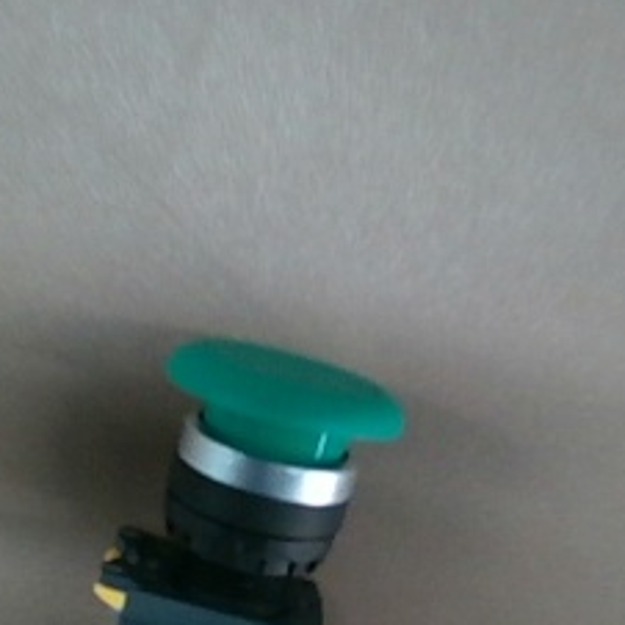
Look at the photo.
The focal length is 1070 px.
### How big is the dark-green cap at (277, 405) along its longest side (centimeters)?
I'd put the dark-green cap at (277, 405) at 3.6 cm.

